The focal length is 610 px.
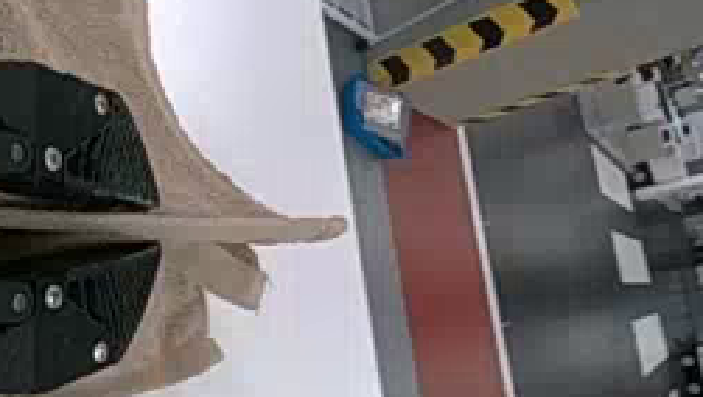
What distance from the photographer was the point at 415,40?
2270 millimetres

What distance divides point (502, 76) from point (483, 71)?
116 millimetres

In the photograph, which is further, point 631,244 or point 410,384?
point 631,244

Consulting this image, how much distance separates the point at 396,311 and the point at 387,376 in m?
0.25

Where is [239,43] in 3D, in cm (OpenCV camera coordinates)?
(-8.0, -11.1, 44.2)

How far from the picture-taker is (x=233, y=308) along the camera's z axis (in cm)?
37.4

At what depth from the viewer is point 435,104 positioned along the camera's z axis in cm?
263.2

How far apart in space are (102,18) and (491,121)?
3.55 metres

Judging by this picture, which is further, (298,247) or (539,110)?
(539,110)

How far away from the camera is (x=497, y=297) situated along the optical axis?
3074 mm

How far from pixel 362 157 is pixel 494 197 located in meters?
1.34

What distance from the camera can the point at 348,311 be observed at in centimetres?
47.0

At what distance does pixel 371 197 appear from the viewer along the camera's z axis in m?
2.27

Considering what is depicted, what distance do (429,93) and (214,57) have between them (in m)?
2.16

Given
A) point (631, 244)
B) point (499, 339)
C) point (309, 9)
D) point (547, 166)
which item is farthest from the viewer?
point (631, 244)

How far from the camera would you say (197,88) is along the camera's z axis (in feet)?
1.30

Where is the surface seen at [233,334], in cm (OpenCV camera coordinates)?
(-7.1, 8.3, 36.8)

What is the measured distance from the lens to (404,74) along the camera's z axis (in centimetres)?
234.4

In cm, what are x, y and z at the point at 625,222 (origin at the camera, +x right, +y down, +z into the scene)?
(319.3, 27.8, 697.3)

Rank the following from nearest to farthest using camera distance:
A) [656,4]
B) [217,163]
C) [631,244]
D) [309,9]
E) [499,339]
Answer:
[217,163] < [309,9] < [656,4] < [499,339] < [631,244]

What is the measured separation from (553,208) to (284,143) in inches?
167.66

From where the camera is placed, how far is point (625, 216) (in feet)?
23.25

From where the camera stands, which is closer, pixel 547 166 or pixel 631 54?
pixel 631 54
